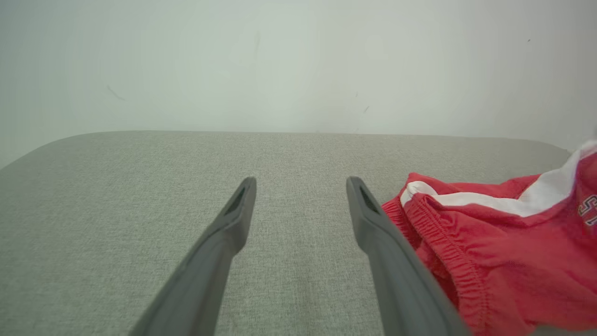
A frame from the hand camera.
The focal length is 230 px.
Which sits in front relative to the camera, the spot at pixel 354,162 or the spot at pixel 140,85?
the spot at pixel 354,162
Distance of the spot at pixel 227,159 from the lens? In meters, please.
about 0.285 m
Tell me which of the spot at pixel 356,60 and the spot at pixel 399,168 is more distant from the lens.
the spot at pixel 356,60
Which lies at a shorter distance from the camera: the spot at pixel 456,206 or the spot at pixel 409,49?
the spot at pixel 456,206
